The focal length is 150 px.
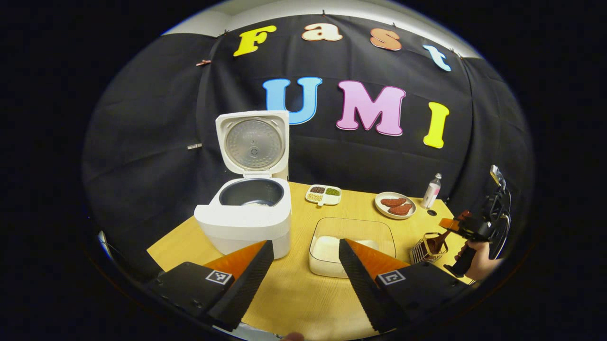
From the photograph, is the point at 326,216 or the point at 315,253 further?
the point at 326,216

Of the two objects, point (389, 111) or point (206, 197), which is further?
point (206, 197)

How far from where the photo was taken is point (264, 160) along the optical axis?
0.513 metres

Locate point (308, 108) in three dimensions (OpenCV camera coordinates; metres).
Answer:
(0.027, -0.387, 0.713)

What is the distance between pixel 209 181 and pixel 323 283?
1.012 meters

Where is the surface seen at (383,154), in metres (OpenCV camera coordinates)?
(0.417, -0.121, 0.711)

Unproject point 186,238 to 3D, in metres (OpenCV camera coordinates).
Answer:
(-0.410, 0.254, 0.364)

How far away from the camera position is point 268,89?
70.4 cm

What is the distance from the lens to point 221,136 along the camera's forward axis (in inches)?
17.12

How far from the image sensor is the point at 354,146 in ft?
2.413

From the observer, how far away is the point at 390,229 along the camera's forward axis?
0.460m

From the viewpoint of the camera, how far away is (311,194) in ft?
2.266

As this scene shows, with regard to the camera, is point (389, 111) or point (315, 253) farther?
point (389, 111)

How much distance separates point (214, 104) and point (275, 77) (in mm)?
441

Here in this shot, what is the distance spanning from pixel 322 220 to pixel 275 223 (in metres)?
0.160

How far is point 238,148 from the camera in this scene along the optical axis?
1.560 feet

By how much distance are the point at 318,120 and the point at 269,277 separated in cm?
76.7

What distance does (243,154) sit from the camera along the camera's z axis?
490mm

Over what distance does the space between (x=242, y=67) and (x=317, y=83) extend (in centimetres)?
49.4

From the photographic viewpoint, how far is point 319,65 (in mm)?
593

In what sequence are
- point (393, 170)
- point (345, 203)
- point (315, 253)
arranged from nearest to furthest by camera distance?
point (315, 253)
point (345, 203)
point (393, 170)

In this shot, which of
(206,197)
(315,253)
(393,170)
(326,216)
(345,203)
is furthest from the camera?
(206,197)

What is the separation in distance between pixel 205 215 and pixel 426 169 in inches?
40.04
